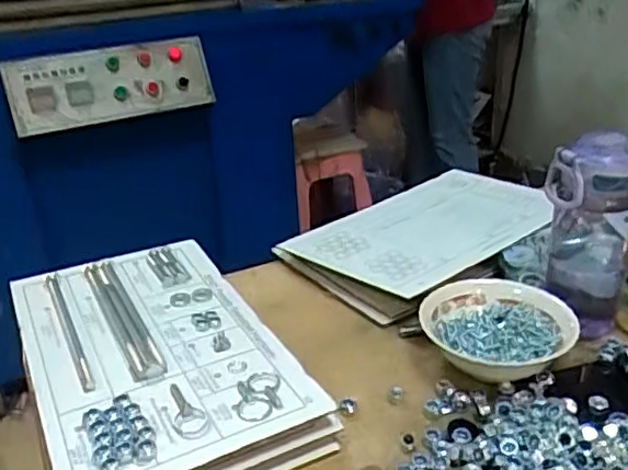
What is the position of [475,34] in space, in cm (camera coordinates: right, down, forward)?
(59.5, -74.1, 242.5)

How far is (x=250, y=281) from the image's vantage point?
0.854 m

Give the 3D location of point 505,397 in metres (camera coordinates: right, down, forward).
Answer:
(0.177, 0.150, 0.609)

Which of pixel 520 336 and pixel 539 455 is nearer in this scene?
pixel 539 455

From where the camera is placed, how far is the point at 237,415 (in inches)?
21.86

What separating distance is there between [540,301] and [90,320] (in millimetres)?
476

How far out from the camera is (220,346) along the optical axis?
64.8 centimetres

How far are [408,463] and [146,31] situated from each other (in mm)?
1526

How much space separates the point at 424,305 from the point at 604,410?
19.5cm

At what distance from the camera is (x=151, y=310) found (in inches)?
28.54

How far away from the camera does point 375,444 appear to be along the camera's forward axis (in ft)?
1.899

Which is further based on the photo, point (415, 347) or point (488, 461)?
point (415, 347)

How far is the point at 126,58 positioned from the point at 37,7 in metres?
0.342

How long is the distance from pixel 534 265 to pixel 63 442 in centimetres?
56.6

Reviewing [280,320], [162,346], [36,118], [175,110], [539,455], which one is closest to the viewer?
[539,455]

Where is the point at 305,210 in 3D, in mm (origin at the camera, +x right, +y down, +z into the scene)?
(-31, -85, 2329)

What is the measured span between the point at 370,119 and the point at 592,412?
2455 millimetres

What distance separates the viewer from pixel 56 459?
527mm

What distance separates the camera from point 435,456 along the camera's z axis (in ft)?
1.802

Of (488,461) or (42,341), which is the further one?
(42,341)

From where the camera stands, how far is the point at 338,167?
225.1 centimetres

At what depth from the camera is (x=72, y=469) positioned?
20.26 inches

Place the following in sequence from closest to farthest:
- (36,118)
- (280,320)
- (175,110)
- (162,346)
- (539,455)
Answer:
(539,455)
(162,346)
(280,320)
(36,118)
(175,110)
